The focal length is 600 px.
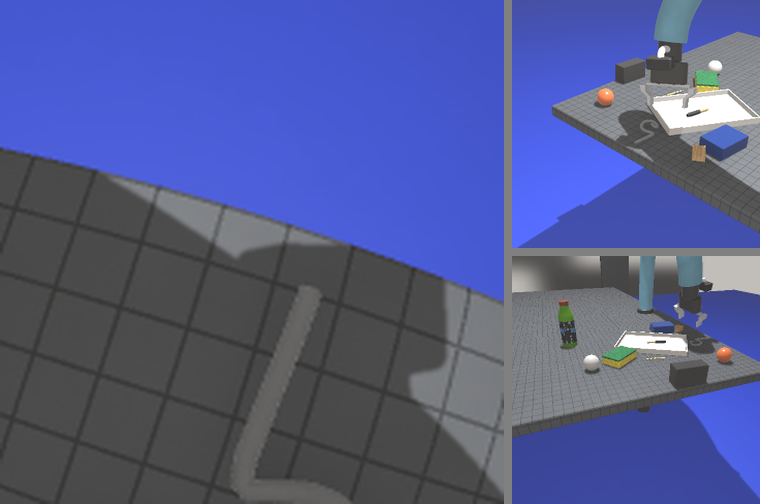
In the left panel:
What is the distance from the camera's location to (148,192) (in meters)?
0.179

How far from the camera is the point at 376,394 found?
0.171 meters

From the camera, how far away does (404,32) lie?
0.988 m

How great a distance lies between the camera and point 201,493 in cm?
15.8

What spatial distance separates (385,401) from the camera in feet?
0.561

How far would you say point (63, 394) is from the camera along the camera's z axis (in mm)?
160

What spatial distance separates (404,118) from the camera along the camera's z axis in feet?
3.090
